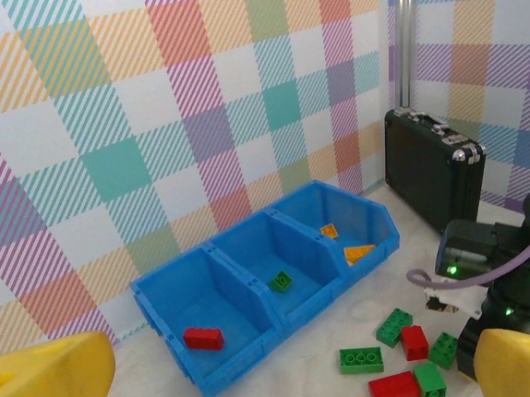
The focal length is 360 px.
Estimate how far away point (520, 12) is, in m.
0.705
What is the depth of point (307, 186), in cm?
83.1
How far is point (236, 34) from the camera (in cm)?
64.8
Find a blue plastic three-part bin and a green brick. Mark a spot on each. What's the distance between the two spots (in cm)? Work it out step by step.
Blue plastic three-part bin: at (214, 286), depth ≈ 73.2 cm
Green brick: at (366, 360), depth ≈ 54.8 cm
Difference across the image ≈ 27.8 cm
Depth difference = 73.2 − 54.8 = 18.4 cm
Straight-line distance = √(difference across the image² + depth difference²) = √(27.8² + 18.4²) = 33.3 cm
